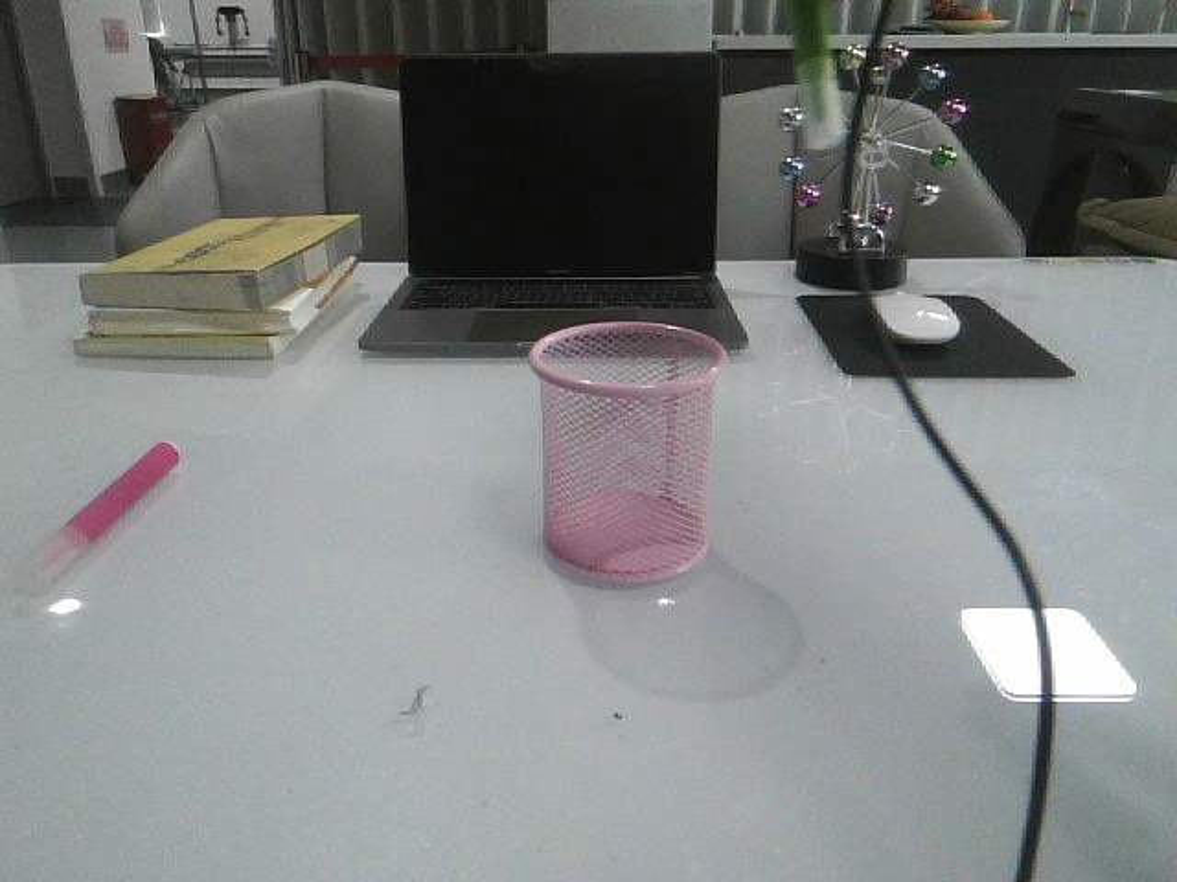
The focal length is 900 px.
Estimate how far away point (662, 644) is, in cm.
37.5
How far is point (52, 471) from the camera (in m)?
0.520
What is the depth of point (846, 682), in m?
0.352
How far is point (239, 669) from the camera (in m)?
0.361
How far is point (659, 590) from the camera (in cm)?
40.9
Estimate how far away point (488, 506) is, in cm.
48.6
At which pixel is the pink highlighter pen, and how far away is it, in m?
(116, 498), 0.462 m
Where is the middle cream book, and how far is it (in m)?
(285, 313), 0.697 m
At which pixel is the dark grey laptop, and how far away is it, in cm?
(541, 192), 87.1 cm
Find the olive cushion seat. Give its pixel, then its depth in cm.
(1130, 226), 158.3 cm
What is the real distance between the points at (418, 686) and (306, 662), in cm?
5.0
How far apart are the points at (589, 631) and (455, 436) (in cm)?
21.7
